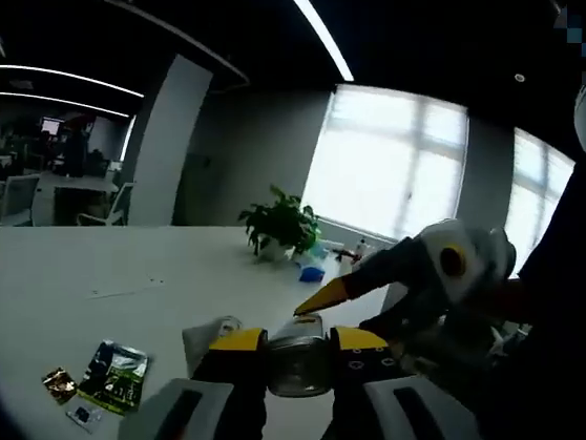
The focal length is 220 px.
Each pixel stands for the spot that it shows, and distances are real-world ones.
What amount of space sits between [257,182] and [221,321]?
2.837m

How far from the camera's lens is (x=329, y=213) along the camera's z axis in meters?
2.605

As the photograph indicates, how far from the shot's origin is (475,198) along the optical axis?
1.770m

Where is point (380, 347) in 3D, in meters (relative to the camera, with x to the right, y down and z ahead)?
(0.037, 0.054, 0.079)

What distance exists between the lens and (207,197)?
11.181 feet

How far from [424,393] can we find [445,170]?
8.480ft

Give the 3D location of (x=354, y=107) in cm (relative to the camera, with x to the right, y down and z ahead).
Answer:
(76.0, -141.3, 246.2)

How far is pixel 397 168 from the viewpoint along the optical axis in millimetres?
2232

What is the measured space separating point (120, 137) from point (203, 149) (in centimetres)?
293.3

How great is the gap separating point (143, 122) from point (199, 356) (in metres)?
3.123

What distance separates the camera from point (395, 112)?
7.285 feet

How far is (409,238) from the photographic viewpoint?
201 millimetres

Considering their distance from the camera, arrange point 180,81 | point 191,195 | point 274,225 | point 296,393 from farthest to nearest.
point 191,195 → point 180,81 → point 274,225 → point 296,393

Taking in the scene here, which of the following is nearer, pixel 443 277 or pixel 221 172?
pixel 443 277

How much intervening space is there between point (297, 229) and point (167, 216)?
255.6 cm

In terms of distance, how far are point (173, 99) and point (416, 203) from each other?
128.46 inches

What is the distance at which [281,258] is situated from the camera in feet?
3.782

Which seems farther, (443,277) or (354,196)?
(354,196)

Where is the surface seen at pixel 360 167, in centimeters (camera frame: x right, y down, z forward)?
(77.6, -60.8, 243.3)

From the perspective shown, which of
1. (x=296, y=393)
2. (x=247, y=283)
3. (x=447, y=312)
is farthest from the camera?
(x=247, y=283)

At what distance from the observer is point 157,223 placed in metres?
2.724

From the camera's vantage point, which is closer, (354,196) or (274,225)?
(274,225)

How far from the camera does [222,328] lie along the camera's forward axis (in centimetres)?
25.0
